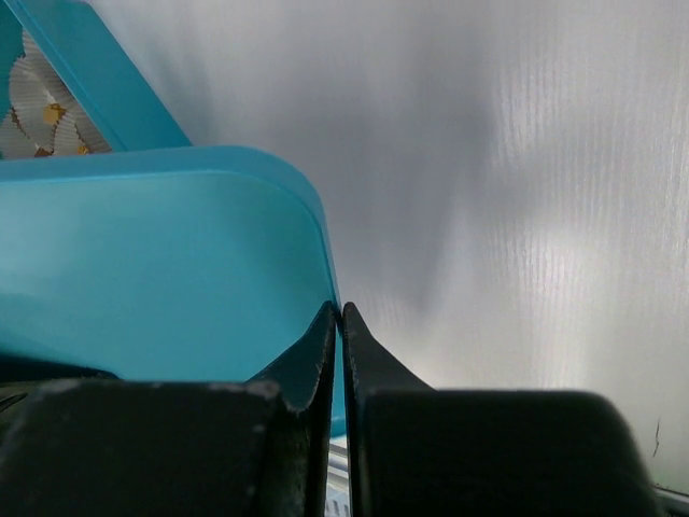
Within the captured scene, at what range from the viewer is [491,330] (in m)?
0.242

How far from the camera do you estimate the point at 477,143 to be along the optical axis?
0.212 m

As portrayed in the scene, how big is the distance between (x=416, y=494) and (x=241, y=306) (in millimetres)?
136

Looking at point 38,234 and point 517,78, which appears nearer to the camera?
point 38,234

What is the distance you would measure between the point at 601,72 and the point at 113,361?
244 millimetres

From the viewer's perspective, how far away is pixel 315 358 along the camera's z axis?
0.303 ft

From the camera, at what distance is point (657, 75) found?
0.169 m

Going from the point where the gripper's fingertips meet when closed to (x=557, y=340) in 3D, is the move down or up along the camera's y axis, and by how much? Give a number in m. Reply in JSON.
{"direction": "down", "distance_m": 0.026}

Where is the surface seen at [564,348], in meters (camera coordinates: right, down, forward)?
(0.117, 0.048, 0.224)

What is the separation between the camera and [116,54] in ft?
1.027

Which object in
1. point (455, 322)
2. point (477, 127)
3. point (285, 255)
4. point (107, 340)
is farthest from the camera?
point (455, 322)

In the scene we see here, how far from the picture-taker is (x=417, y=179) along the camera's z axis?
0.235m

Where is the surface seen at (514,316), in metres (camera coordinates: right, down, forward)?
(0.093, 0.032, 0.232)

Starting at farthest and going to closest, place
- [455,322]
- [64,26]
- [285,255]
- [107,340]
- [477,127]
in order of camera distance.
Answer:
[64,26] → [455,322] → [477,127] → [107,340] → [285,255]

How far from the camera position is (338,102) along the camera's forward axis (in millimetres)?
244

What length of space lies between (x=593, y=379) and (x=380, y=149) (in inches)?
6.68

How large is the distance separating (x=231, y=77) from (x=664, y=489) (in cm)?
34.7

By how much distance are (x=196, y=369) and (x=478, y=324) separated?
15.6 centimetres

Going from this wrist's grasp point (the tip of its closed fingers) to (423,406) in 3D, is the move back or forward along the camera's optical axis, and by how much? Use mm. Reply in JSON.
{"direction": "back", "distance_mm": 116}

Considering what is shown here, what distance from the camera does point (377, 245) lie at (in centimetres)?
26.2

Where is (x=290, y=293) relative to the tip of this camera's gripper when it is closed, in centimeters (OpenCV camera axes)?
(-1.7, -0.5, 0.4)

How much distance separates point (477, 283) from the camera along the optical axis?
0.778 feet

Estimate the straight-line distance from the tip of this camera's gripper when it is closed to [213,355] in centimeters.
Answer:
6.3

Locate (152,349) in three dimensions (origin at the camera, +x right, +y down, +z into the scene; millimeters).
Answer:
(-82, 38, 176)

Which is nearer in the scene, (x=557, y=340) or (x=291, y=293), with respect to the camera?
(x=291, y=293)

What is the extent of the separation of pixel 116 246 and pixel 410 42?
0.168 meters

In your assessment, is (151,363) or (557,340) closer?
(151,363)
